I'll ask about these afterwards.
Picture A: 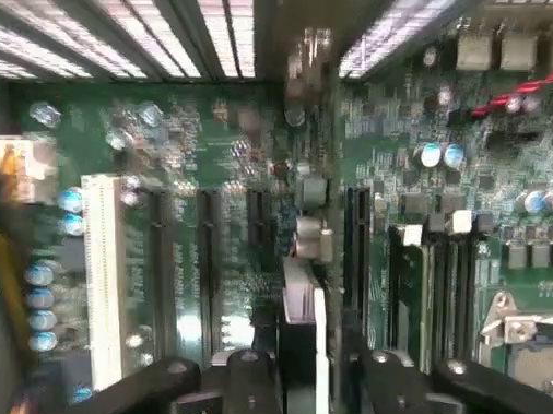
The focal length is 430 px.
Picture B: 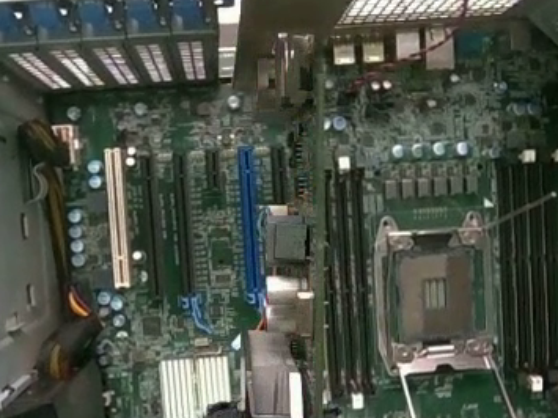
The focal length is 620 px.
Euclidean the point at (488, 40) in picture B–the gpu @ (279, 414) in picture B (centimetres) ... 34.1
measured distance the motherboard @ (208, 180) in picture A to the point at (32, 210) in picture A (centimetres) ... 7.3
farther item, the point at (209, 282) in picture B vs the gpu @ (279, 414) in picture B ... point at (209, 282) in picture B
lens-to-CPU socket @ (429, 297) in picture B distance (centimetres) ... 40.1
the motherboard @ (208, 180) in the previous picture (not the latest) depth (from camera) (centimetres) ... 17.8
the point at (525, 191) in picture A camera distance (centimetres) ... 18.5
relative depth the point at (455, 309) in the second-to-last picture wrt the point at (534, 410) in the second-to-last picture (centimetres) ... 10.5
